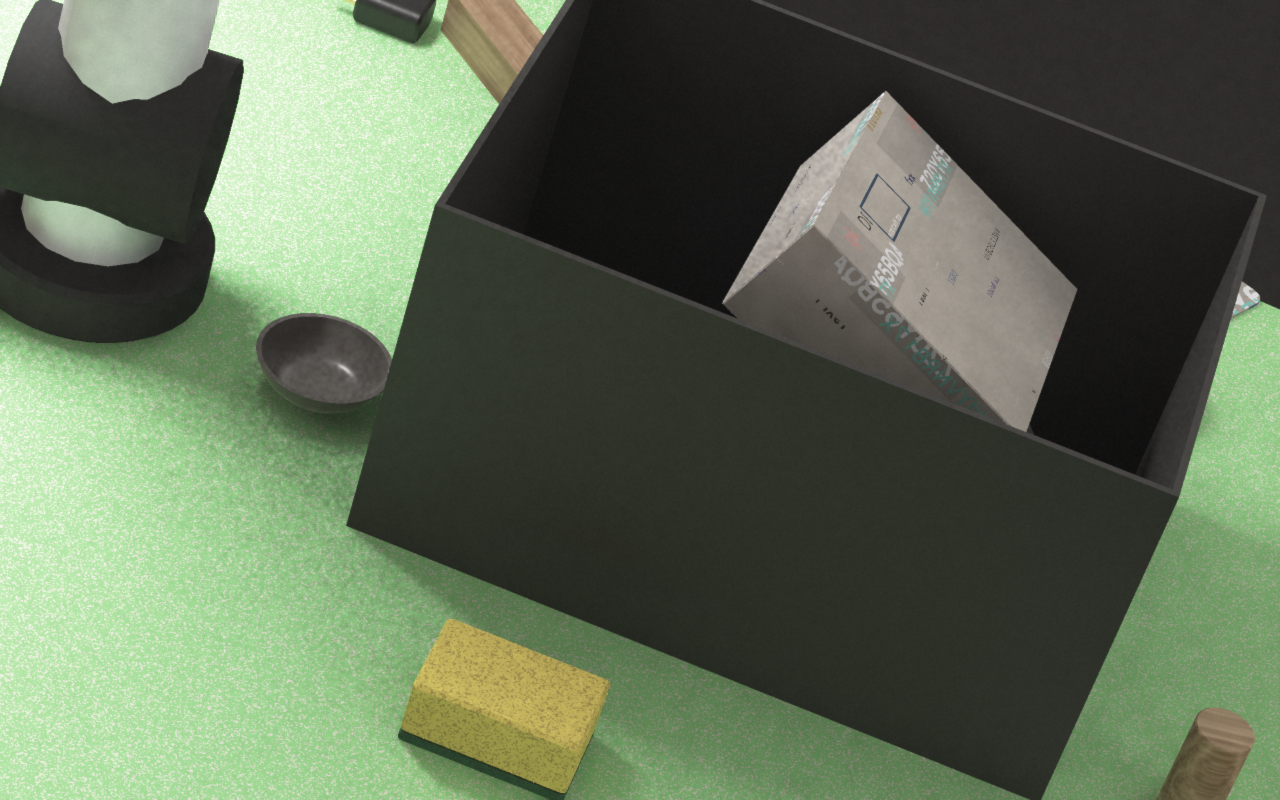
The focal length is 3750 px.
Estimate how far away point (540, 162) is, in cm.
220.1
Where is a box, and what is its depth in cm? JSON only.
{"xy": [907, 271], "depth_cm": 197.9}
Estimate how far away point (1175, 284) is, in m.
2.144
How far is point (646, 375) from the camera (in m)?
1.913
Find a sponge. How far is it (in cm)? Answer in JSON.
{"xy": [503, 710], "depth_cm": 188.6}
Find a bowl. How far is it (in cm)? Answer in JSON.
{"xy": [322, 362], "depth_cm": 212.1}
